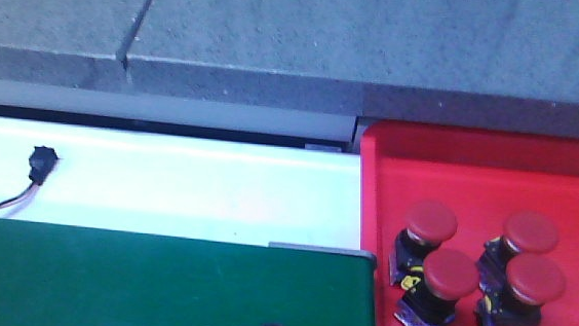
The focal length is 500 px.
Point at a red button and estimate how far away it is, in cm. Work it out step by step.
Position in the image: (450, 272)
Edge pixels: (438, 249), (461, 296)
Apparent span = √((461 - 438)² + (296 - 249)²) = 52 px
Physical span ≈ 3.6 cm
Distance from the camera = focal length · physical span / apparent span = 500 · 3.6 / 52 = 34.6 cm
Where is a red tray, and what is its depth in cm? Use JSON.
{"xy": [489, 174], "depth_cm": 50.4}
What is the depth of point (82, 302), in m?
0.338
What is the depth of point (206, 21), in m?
0.502
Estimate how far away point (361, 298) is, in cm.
34.4
